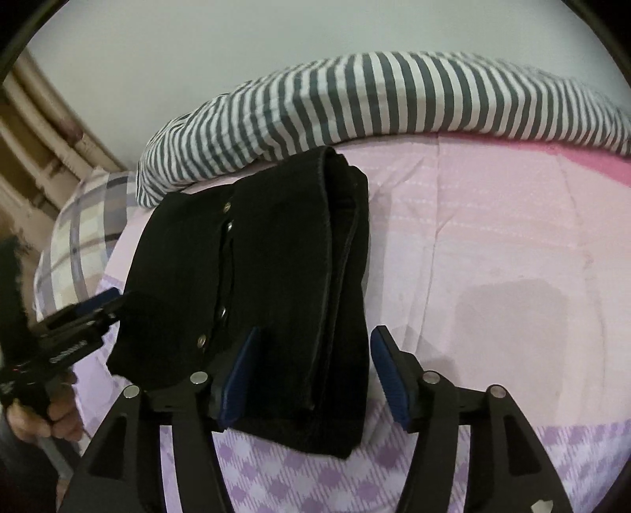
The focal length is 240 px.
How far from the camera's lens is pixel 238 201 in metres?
0.18

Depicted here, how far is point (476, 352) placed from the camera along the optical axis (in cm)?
11.0

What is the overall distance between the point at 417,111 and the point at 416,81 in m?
0.03

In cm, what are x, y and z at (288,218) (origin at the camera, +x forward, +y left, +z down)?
(13.7, 1.4, -2.8)

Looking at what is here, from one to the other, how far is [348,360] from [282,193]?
103mm

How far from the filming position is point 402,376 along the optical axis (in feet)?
0.25

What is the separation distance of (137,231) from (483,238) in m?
0.51

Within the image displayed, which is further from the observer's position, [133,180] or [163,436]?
[133,180]

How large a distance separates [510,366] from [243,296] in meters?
0.17

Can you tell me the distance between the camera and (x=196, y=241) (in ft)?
0.63

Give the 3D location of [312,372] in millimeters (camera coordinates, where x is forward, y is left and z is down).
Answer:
(103, 0, 48)

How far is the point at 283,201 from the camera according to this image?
14.0cm

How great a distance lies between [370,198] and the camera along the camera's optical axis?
0.20 m

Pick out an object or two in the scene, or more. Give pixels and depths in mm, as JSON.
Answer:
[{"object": "pants", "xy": [276, 276], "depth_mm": 134}]

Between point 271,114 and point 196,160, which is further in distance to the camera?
point 196,160

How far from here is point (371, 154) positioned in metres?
0.22

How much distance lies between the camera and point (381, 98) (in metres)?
0.17

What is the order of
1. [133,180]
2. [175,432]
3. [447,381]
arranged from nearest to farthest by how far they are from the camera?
1. [175,432]
2. [447,381]
3. [133,180]
